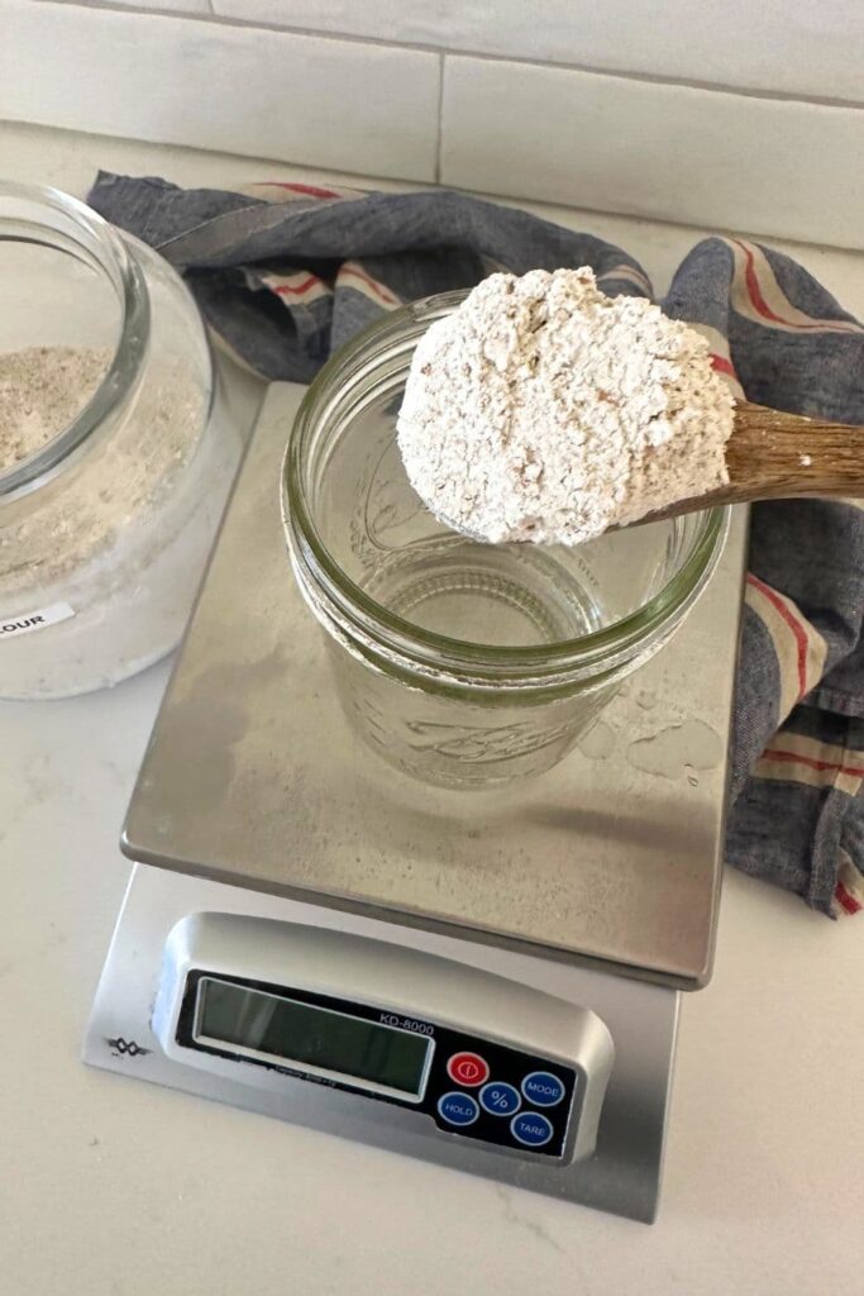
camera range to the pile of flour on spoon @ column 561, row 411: 31 cm
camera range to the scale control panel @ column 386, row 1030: 40 cm
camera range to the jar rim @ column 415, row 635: 33 cm
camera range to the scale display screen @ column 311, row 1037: 41 cm
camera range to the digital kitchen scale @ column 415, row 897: 40 cm
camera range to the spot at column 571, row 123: 49 cm
